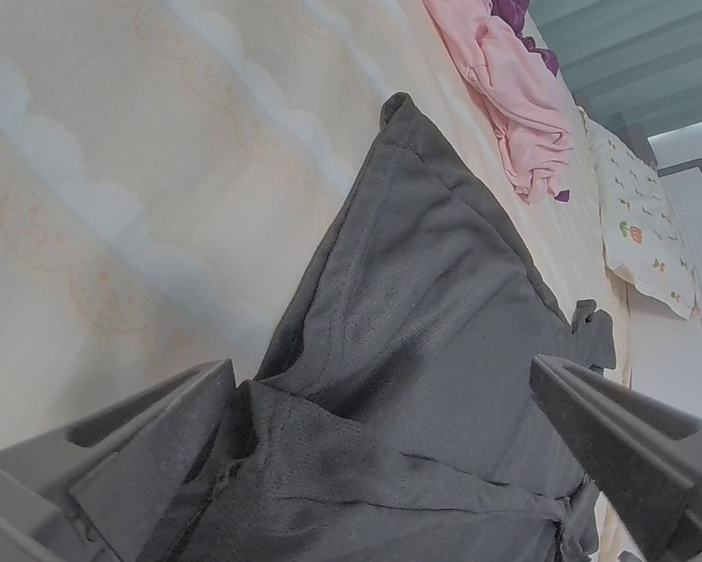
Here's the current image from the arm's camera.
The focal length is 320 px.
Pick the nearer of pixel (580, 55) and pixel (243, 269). pixel (243, 269)
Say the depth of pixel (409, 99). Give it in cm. 16.1 centimeters
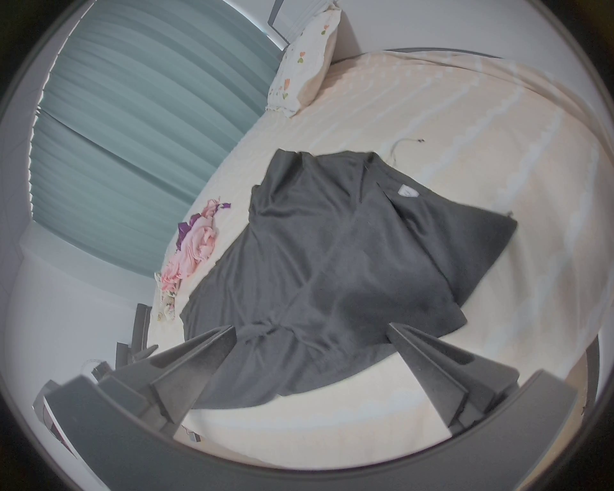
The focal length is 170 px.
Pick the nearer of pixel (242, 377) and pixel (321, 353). pixel (321, 353)
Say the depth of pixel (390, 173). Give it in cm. 17.0 centimeters
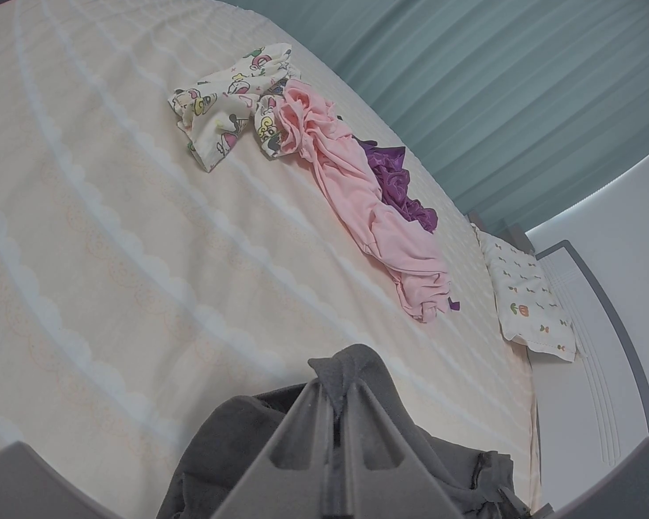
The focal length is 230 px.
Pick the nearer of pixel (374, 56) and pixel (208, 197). pixel (208, 197)
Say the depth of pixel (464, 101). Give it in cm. 100.3 centimeters
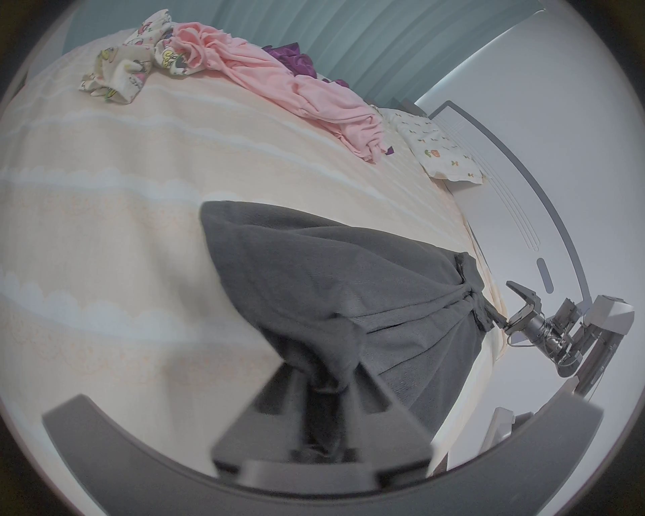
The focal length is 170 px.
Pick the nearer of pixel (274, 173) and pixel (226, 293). pixel (226, 293)
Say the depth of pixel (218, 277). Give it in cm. 8.3 centimeters
